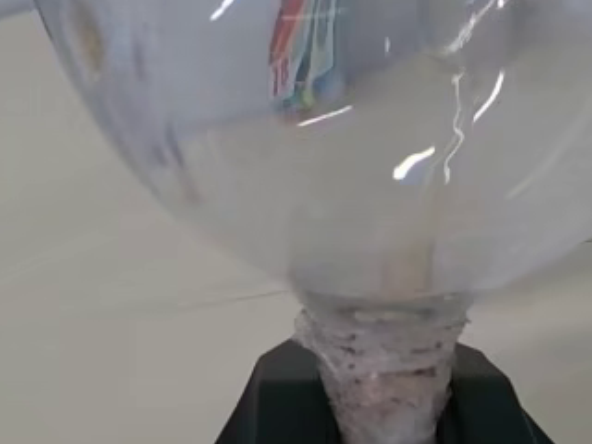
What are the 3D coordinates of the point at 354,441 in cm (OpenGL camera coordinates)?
(0.6, -2.1, -6.8)

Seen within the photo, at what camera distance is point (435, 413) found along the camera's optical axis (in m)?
0.070

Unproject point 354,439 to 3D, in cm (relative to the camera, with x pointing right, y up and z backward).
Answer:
(0.6, -2.1, -6.8)

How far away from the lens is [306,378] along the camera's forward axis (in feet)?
0.240

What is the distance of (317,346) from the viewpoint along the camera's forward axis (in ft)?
0.223

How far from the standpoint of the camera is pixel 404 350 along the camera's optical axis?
0.215ft

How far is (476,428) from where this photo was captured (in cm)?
6.9

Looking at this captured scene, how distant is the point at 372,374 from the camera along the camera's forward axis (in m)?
0.066

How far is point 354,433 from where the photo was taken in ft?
0.223

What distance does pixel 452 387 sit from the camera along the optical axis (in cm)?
7.4

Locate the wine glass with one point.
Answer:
(417, 67)
